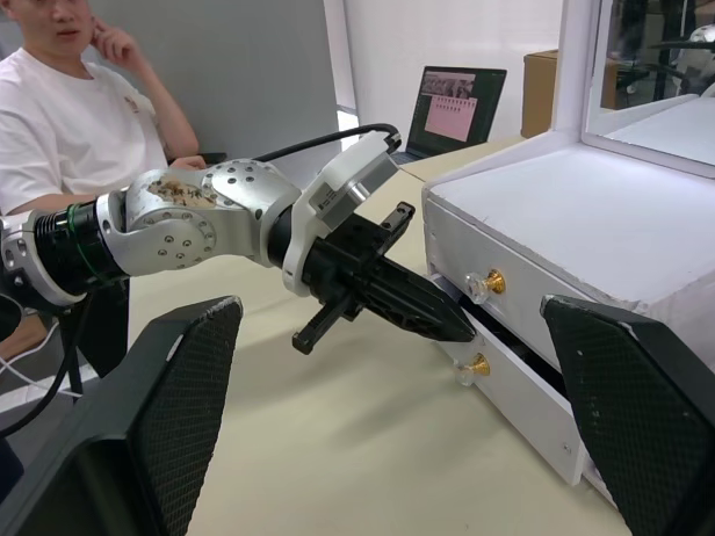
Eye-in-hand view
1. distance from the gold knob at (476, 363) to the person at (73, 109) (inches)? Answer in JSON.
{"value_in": 39.0}
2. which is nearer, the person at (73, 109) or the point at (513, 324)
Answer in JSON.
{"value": "point at (513, 324)"}
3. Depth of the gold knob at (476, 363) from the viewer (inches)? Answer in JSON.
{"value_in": 10.8}
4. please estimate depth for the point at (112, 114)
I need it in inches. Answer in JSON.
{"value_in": 37.9}
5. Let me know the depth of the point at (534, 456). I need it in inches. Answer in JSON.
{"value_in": 10.0}
